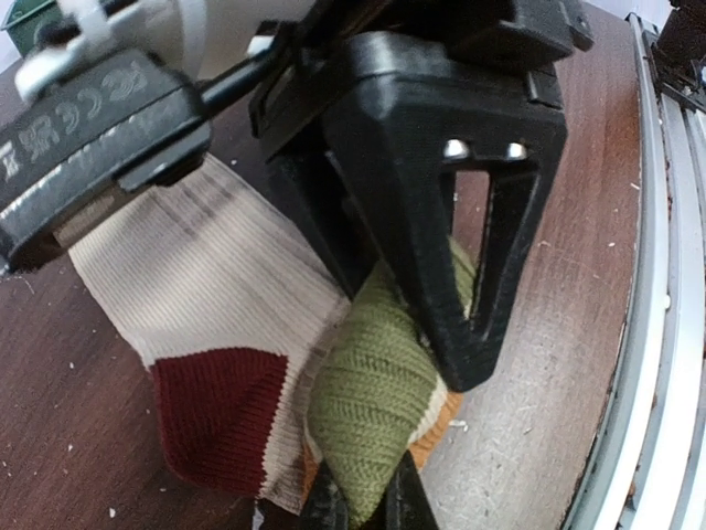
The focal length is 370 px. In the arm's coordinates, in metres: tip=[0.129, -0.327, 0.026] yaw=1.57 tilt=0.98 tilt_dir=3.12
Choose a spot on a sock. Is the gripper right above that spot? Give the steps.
Sock: at (381, 398)
Going straight down, the gripper lands at: (365, 466)
Gap right in the image ≈ 0.002 m
Gap up in the image ≈ 0.014 m
Image right, in the arm's axes = (cos(yaw), sin(yaw)) = (cos(1.57), sin(1.57)) = (0.001, 1.000)
Image up, in the arm's axes = (-sin(yaw), cos(yaw)) = (-1.000, 0.001)
Move = gap right · image right + gap up · image up = 0.002 · (0.001, 1.000) + 0.014 · (-1.000, 0.001) = (-0.014, 0.002) m
Goal = tip + move = (0.129, -0.327) + (-0.014, 0.002) = (0.115, -0.325) m
Distance to move = √((-0.014)² + 0.002²) = 0.014 m
Lined up (within 0.02 m)? 0.014 < 0.02, so yes
